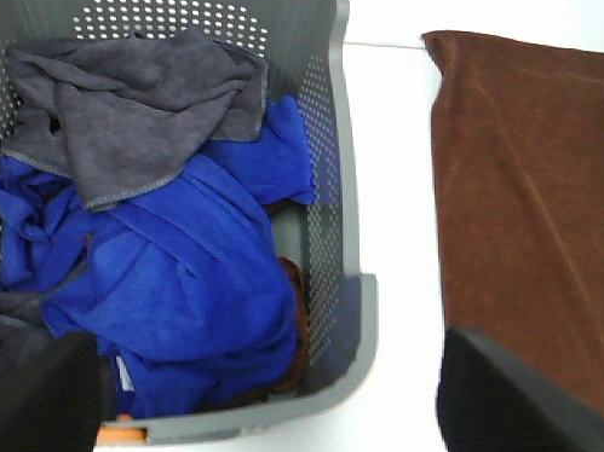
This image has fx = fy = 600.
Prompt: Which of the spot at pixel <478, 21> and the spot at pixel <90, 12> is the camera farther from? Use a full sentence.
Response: Of the spot at pixel <478, 21> and the spot at pixel <90, 12>, the one sitting further away is the spot at pixel <478, 21>.

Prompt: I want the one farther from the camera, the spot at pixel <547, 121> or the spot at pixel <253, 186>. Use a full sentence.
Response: From the camera's viewpoint, the farther of the spot at pixel <547, 121> and the spot at pixel <253, 186> is the spot at pixel <547, 121>.

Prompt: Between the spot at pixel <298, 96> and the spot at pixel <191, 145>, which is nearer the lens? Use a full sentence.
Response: Between the spot at pixel <191, 145> and the spot at pixel <298, 96>, the lens is nearest to the spot at pixel <191, 145>.

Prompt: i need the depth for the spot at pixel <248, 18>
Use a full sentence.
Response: The camera sees the spot at pixel <248, 18> at a depth of 527 millimetres.

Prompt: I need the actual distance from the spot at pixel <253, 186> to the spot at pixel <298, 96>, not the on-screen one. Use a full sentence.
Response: From the spot at pixel <253, 186> to the spot at pixel <298, 96> it is 107 millimetres.

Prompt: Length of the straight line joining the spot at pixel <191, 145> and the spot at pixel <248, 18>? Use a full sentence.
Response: The segment joining the spot at pixel <191, 145> and the spot at pixel <248, 18> has a length of 132 millimetres.

